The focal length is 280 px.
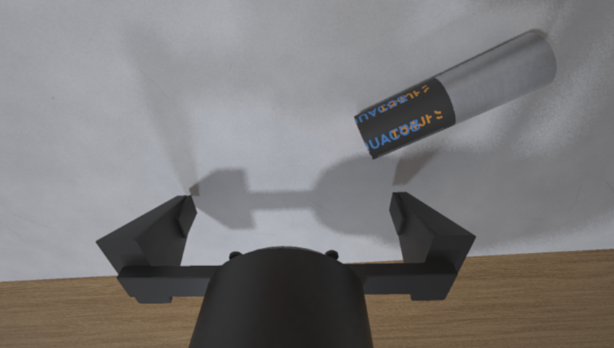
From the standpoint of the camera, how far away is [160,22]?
0.105 m

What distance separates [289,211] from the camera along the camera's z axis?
0.163 metres

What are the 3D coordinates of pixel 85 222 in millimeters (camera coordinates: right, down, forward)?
(-129, 28, 164)

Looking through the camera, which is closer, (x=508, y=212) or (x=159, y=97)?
(x=159, y=97)

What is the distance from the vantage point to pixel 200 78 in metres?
0.118

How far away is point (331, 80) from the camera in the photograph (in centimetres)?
11.9

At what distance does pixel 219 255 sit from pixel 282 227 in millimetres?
50

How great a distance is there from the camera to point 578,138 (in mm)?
139

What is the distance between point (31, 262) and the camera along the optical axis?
185mm

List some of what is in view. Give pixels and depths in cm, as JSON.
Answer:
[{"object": "battery", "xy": [458, 95], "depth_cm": 10.4}]

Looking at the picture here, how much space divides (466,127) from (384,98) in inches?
1.74

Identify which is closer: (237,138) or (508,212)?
(237,138)

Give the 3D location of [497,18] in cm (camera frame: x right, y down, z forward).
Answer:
(7.2, -5.9, 10.7)

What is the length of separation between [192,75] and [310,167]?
0.224ft

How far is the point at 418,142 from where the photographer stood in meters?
0.138

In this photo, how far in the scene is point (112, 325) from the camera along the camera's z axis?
1.595 m

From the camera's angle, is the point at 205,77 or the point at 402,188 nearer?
the point at 205,77

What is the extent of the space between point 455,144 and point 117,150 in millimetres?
166
